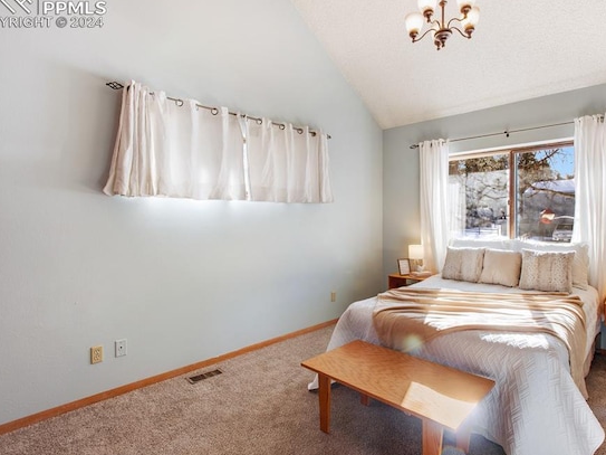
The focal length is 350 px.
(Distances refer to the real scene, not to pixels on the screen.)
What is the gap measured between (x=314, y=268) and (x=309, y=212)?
61 centimetres

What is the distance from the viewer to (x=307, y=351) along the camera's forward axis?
323cm

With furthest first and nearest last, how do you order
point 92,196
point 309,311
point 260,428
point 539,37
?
point 309,311 → point 539,37 → point 92,196 → point 260,428

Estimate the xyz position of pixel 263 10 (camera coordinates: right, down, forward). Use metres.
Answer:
(-0.36, -2.04, 3.33)

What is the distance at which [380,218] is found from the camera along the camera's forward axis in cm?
472

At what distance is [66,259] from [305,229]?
2.08m

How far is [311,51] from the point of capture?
3777mm

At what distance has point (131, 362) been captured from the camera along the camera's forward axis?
2609 millimetres

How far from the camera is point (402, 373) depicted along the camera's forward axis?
1851mm

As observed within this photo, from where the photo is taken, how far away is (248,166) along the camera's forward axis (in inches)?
124

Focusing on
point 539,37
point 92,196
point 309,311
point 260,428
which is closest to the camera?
point 260,428

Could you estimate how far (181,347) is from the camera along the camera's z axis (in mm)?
2862

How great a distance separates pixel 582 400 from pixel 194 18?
356 centimetres

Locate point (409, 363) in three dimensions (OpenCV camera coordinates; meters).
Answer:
(0.61, 0.78, 1.97)

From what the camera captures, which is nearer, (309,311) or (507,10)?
(507,10)

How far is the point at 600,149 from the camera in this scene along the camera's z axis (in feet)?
9.67

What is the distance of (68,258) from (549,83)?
426 centimetres

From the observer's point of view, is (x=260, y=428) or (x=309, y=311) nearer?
(x=260, y=428)

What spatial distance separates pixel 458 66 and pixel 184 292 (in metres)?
3.35

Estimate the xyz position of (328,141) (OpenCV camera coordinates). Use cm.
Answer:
(30, -97, 395)

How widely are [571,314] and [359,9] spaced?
310 centimetres

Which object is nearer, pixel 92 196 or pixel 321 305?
pixel 92 196

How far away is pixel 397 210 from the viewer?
15.0ft
